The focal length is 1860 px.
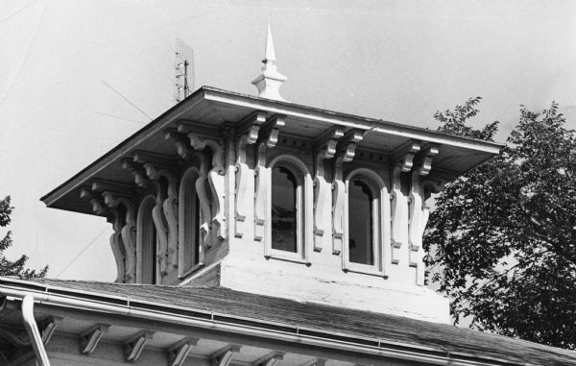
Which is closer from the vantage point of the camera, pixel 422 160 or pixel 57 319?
pixel 57 319

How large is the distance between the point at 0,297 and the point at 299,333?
3.79 meters

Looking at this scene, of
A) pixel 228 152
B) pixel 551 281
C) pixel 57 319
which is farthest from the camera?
pixel 551 281

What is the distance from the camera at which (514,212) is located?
41312 mm

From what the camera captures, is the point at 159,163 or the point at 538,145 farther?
the point at 538,145

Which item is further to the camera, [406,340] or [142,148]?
[142,148]

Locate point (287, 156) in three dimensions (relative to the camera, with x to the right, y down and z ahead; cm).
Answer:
(-1, -41, 2864)

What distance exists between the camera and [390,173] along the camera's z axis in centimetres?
2964

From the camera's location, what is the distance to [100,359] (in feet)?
71.2

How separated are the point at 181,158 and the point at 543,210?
1385cm

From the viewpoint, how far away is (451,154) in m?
29.8

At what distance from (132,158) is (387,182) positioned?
4.06 m

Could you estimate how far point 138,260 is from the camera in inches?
1203

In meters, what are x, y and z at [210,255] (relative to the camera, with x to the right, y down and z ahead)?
(-1.16, 1.08, 27.98)

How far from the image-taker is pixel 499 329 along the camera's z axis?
135ft

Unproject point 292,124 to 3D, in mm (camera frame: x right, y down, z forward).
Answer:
(65, -885, 28109)

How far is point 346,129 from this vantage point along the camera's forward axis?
92.7 feet

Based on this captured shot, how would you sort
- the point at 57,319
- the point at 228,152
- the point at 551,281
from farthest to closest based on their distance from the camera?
1. the point at 551,281
2. the point at 228,152
3. the point at 57,319

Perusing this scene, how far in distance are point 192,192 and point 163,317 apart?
8.00m

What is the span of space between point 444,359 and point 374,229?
6.01 metres

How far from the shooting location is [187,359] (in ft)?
73.2

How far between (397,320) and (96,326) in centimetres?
750

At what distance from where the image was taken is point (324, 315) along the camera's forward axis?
25750 millimetres
